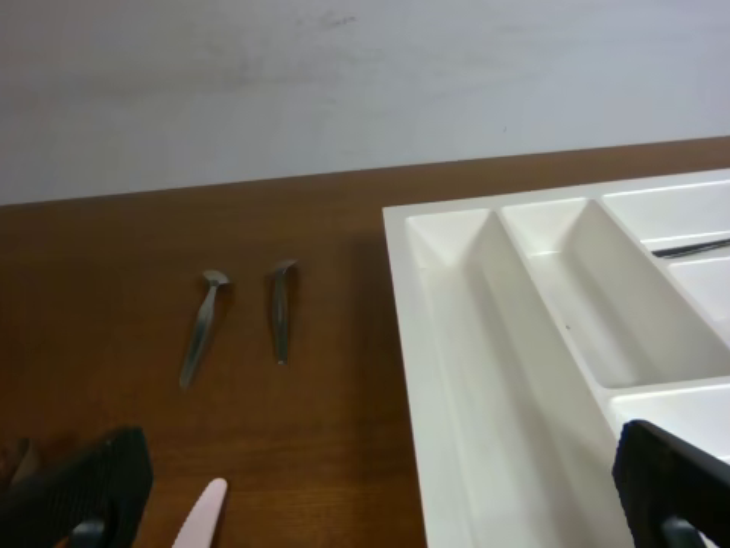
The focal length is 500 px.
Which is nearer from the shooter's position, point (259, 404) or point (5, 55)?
point (259, 404)

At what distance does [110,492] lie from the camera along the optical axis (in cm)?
8.4

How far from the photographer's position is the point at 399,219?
401 millimetres

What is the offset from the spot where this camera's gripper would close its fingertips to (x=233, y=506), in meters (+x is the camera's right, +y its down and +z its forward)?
(-0.073, 0.090, 0.171)

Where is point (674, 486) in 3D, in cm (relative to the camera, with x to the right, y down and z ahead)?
(4.9, 3.3, 7.5)

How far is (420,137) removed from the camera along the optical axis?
0.59 m

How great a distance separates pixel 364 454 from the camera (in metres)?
0.28

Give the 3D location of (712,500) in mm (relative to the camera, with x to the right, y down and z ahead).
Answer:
(49, 32, 66)

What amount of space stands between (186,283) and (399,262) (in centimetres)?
20.9

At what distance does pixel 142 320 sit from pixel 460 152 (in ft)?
1.31

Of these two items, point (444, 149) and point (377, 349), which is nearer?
point (377, 349)

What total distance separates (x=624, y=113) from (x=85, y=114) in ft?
2.08

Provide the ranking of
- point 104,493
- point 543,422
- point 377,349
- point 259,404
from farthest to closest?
point 377,349
point 259,404
point 543,422
point 104,493

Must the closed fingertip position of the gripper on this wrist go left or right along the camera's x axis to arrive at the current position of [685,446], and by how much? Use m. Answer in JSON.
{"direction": "right", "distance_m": 0.048}

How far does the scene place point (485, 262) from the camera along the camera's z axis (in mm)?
409

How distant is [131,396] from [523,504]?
25.9cm

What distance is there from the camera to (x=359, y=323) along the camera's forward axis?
0.38m

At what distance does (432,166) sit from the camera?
59.7cm

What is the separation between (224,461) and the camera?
0.29 metres

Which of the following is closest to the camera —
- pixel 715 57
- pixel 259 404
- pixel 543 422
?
pixel 543 422

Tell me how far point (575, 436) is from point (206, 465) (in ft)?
0.69

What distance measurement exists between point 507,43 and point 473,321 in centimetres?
34.2

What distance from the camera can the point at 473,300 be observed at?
391 mm

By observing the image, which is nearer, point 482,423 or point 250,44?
point 482,423

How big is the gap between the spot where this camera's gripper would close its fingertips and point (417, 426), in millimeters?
146

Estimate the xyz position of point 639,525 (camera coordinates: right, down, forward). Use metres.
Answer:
(0.049, 0.045, 0.085)

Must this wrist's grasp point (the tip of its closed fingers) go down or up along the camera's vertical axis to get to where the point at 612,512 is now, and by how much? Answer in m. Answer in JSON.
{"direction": "down", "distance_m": 0.081}
